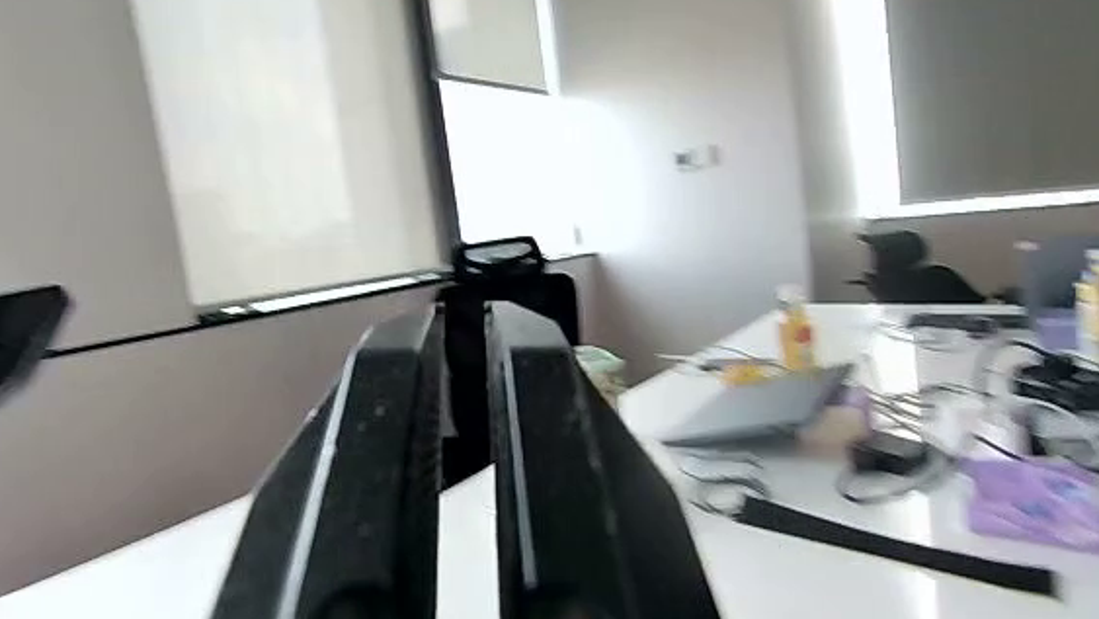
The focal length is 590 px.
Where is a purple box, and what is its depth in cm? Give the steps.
Position in the image: (1039, 496)
Opposite edges: (1034, 544), (1047, 461)
Apparent span = √((1047 − 1034)² + (544 − 461)²) = 84 px
Actual span ≈ 8.6 cm
Depth = focal length × actual span / apparent span = 590 × 8.6 / 84 = 60.4 cm
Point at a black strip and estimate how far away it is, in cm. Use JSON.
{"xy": [898, 547], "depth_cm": 61.7}
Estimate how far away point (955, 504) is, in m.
0.682
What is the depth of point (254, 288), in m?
1.665
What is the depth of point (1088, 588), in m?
0.521
